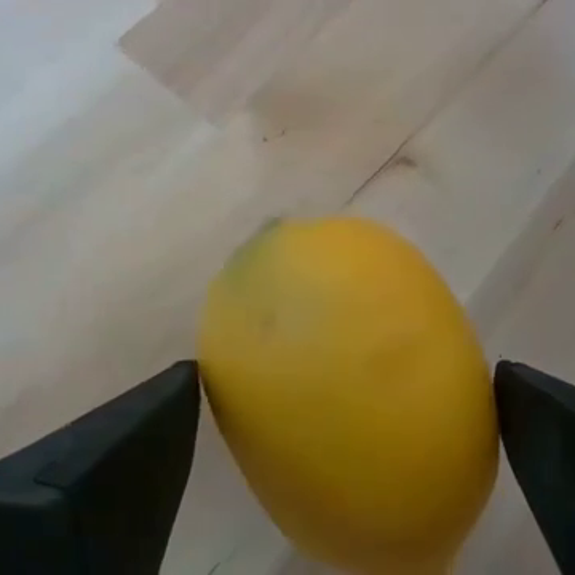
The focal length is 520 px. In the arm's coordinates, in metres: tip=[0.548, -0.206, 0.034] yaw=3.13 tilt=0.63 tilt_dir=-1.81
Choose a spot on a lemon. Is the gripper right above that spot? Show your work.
Lemon: at (345, 384)
Going straight down, the gripper lands at: (349, 382)
Error right in the picture ≈ -0.005 m
Error up in the picture ≈ -0.002 m
Picture right, in the arm's axes = (cos(yaw), sin(yaw)) = (cos(3.13), sin(3.13)) = (-1.000, 0.012)
Picture up, in the arm's axes = (-sin(yaw), cos(yaw)) = (-0.012, -1.000)
Move = error right × picture right + error up × picture up = -0.005 × (-1.000, 0.012) + (-0.002) × (-0.012, -1.000) = (0.005, 0.002) m
Target = tip + move = (0.548, -0.206) + (0.005, 0.002) = (0.553, -0.204) m
Distance to move = √(0.005² + 0.002²) = 0.005 m
Lined up (within 0.02 m)? 0.005 < 0.02, so yes
